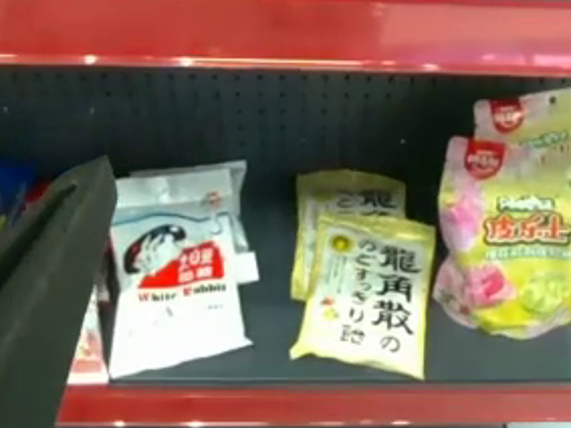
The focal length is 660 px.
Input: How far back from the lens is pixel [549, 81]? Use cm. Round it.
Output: About 69 cm from the camera.
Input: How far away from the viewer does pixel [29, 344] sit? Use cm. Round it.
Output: Estimated at 9 cm.
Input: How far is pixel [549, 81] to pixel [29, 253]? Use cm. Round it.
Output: Somewhere around 69 cm.
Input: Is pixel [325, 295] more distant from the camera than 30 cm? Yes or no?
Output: yes
